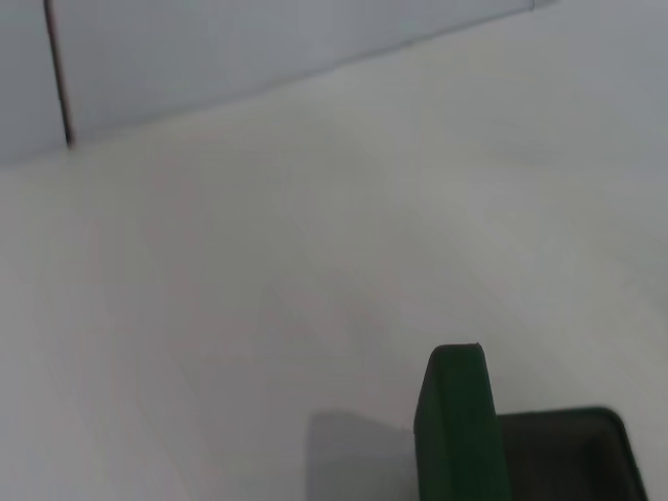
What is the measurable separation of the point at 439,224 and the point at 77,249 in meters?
0.23

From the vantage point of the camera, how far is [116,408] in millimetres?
339

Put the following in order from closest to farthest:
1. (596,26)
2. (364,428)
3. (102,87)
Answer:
(364,428)
(102,87)
(596,26)

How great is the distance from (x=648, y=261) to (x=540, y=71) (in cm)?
18.1

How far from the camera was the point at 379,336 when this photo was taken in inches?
14.33

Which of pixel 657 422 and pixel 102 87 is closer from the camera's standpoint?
pixel 657 422

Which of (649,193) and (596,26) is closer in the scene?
(649,193)

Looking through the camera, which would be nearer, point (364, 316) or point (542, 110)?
point (364, 316)

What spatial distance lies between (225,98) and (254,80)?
2.4cm

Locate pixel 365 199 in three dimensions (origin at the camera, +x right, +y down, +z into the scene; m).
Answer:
(0.025, -0.035, 0.418)

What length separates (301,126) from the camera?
1.496ft

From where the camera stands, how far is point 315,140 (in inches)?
17.66

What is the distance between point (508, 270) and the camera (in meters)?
0.38

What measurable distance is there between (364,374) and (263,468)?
0.07m

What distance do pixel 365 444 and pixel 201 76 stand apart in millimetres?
264

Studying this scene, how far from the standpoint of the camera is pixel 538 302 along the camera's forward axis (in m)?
0.38

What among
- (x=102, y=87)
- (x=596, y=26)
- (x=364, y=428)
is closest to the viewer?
(x=364, y=428)

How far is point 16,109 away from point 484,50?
340mm

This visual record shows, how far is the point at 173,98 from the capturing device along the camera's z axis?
0.45m

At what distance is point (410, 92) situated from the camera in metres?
0.47

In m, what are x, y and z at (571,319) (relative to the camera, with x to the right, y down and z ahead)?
(0.141, 0.038, 0.369)

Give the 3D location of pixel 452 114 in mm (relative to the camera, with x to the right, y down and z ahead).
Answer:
(89, -99, 453)

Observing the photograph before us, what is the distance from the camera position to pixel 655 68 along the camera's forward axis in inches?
20.58
